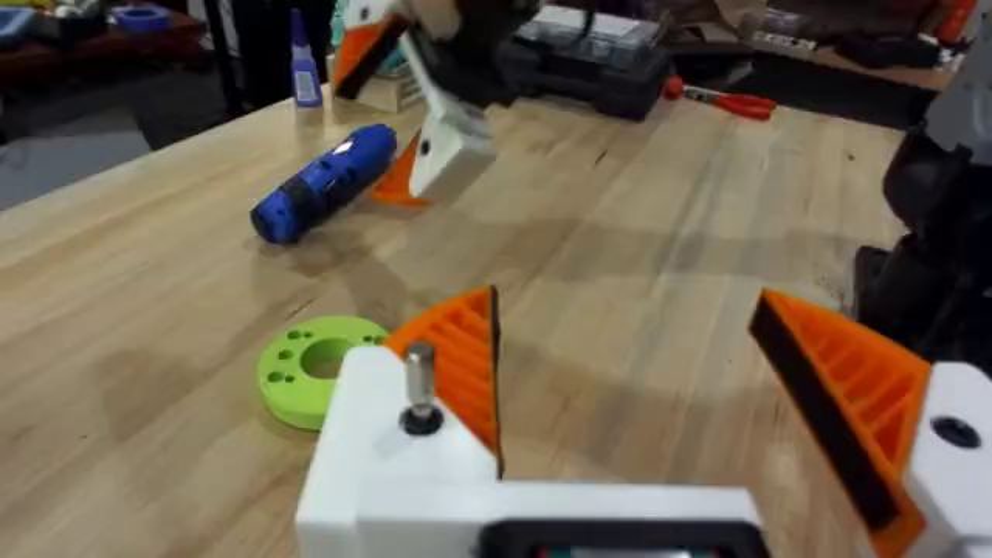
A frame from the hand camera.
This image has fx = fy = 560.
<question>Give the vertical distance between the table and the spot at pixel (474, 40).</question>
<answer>It's 19.4 centimetres up.</answer>
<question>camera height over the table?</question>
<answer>The camera is at 29.1 centimetres.</answer>
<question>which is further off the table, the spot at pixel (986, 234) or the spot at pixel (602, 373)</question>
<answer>It's the spot at pixel (986, 234).</answer>
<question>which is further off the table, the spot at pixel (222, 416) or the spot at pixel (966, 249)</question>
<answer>The spot at pixel (966, 249) is higher.</answer>
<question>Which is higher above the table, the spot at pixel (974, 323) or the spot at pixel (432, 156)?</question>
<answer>It's the spot at pixel (432, 156).</answer>
